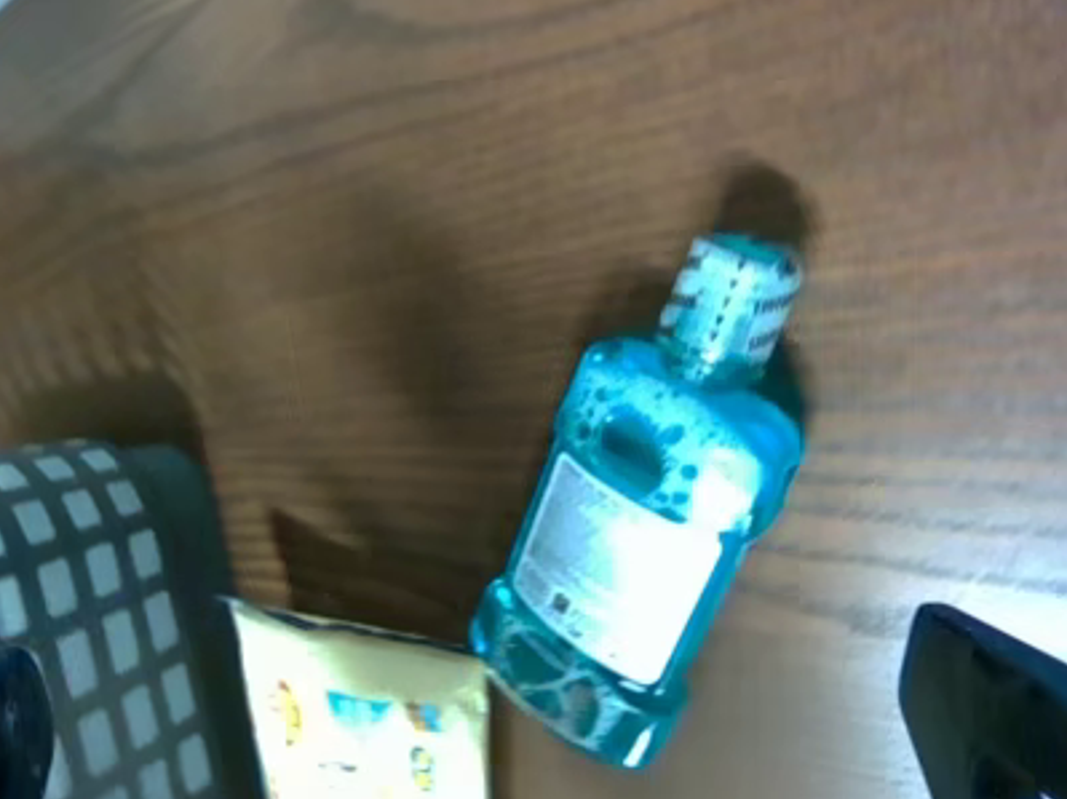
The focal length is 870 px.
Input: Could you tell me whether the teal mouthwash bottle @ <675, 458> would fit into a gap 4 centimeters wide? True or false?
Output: False.
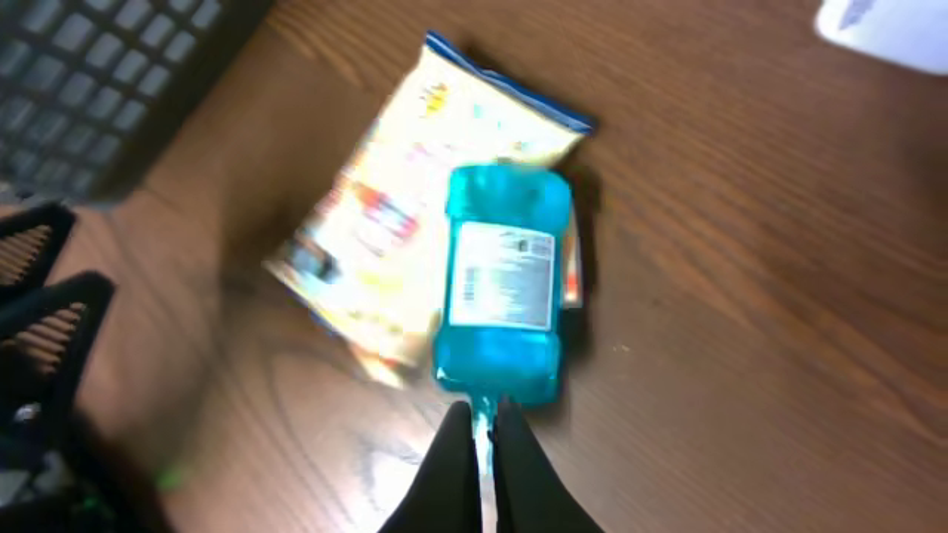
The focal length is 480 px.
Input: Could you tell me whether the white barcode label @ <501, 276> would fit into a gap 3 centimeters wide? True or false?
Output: False.
